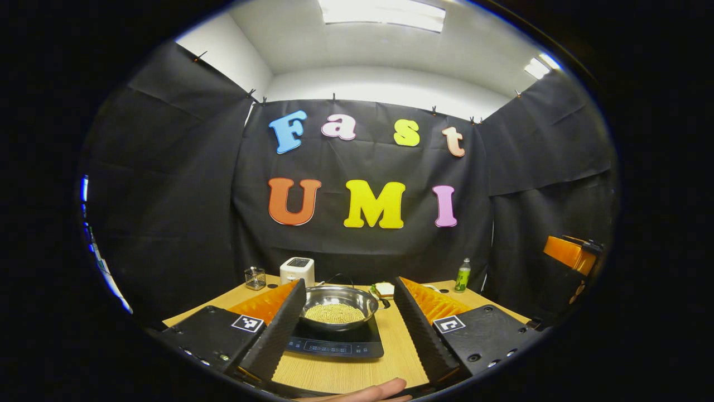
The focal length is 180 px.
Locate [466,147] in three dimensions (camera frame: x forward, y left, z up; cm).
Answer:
(117.9, -90.2, 52.5)

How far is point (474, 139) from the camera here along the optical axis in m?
1.195

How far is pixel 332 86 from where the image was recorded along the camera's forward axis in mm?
1500

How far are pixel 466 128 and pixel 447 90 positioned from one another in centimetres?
66.6

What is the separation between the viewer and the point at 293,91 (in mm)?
1505

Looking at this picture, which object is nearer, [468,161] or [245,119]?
[245,119]

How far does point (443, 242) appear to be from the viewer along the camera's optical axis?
105.7cm

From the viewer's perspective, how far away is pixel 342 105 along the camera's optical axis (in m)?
1.142

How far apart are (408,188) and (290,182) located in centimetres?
72.7

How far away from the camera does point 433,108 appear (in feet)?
4.024

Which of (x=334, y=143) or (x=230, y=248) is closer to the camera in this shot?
(x=230, y=248)

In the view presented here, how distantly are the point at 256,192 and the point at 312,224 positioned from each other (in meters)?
0.418

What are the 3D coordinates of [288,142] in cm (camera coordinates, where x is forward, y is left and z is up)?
(105.5, 43.8, 46.4)

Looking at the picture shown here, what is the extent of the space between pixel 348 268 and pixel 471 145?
1423 mm

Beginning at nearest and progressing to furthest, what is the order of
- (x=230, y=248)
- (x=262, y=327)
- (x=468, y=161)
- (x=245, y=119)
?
(x=262, y=327) → (x=230, y=248) → (x=245, y=119) → (x=468, y=161)

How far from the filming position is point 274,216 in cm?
97.3

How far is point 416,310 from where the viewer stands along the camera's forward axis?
86mm

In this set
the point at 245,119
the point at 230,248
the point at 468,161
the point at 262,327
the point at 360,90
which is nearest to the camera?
the point at 262,327

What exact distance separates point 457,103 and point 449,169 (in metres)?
0.975

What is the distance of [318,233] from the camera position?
99.4 centimetres

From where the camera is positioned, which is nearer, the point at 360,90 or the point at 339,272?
the point at 339,272

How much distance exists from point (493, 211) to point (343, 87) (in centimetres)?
191.3

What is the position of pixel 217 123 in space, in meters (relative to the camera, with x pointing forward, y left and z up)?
(0.721, 0.828, 0.552)
